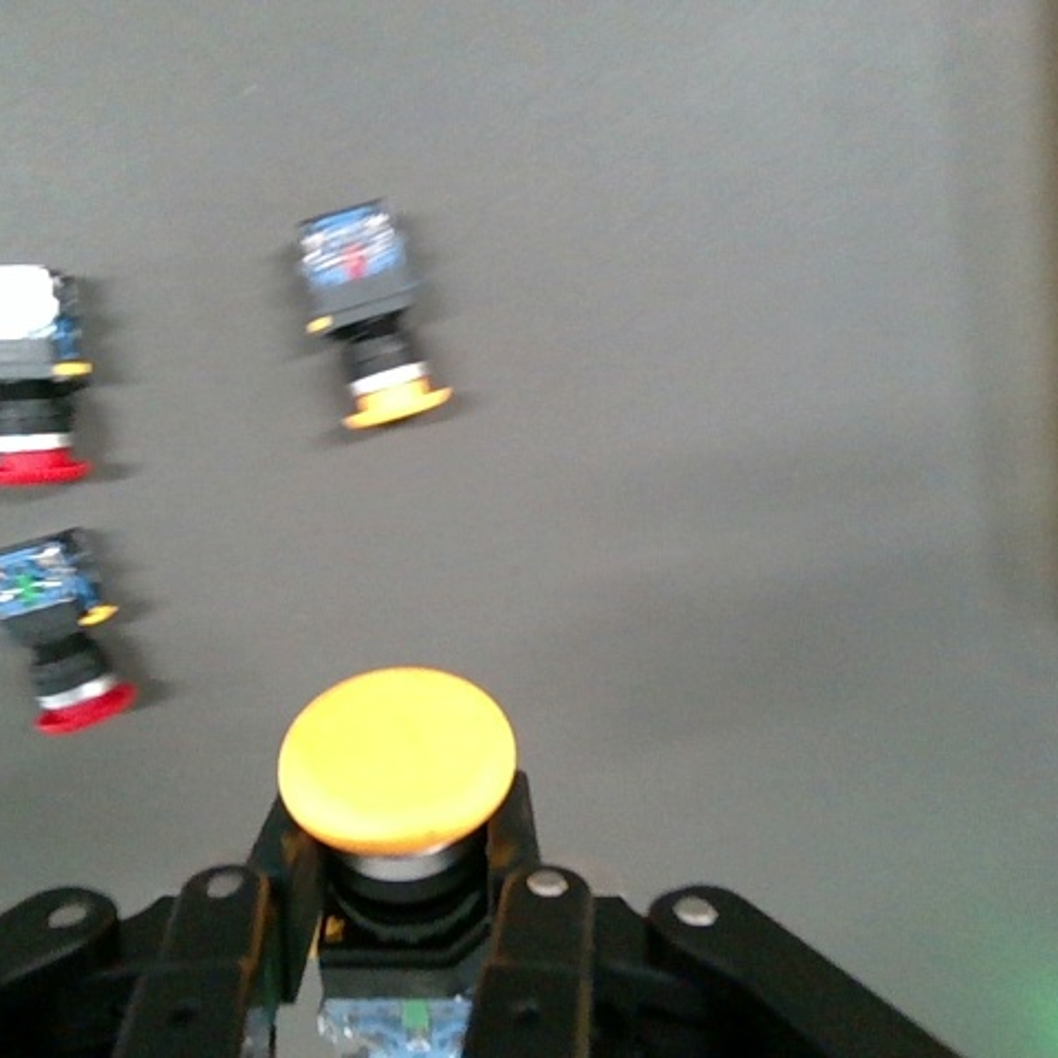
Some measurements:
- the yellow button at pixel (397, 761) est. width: 3.8 cm
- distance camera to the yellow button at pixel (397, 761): 13.4 cm
